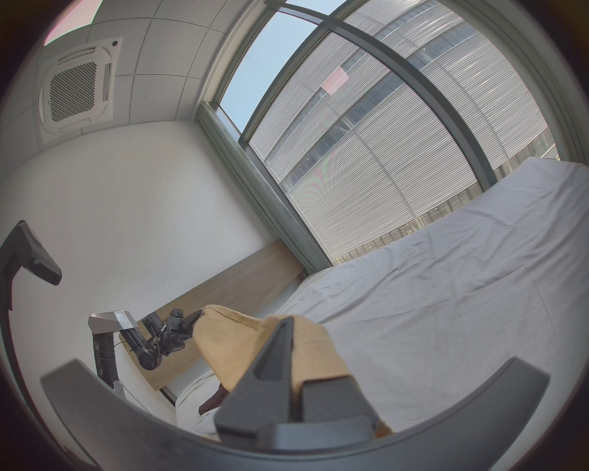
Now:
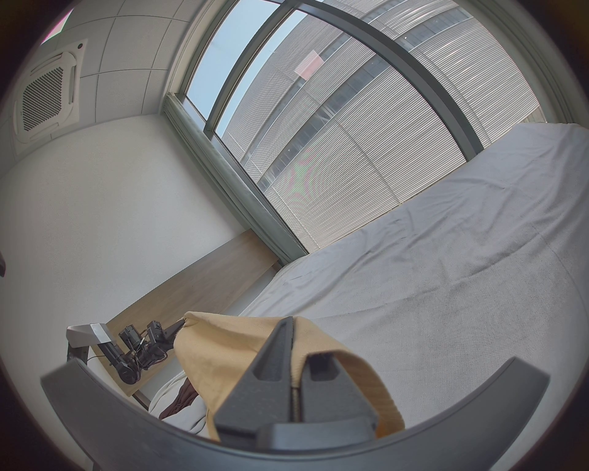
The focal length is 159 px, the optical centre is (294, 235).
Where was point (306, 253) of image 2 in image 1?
[331, 264]
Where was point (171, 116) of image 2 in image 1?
[204, 124]
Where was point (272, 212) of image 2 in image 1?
[301, 224]
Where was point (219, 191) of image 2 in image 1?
[251, 201]
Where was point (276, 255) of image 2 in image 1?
[302, 264]
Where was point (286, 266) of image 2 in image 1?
[312, 275]
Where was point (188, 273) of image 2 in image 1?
[224, 277]
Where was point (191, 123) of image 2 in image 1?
[226, 133]
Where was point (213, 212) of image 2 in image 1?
[246, 221]
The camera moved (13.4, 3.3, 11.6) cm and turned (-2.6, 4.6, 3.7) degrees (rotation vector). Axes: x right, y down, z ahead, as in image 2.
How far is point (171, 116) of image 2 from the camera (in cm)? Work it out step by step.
Same point in image 1: (204, 124)
Lens distortion: too large to triangulate
Depth by eye ≈ 131.9 cm
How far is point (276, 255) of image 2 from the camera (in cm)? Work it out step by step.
Same point in image 1: (302, 264)
Lens distortion: small
With the camera's turn undone = (302, 264) rotated by (2.6, -4.6, -3.7) degrees = (291, 256)
Parallax in x = 291 − 276 = 15 px
Pixels from centre = 291 − 294 = -3 px
Depth = (focal length × move right − pixels from centre × move ahead) / parallax = (159 × 13.4 − (-3) × 11.6) / 15 = (2130.6 − (-34.8)) / 15 = 2165.4 / 15 = 144.4 cm
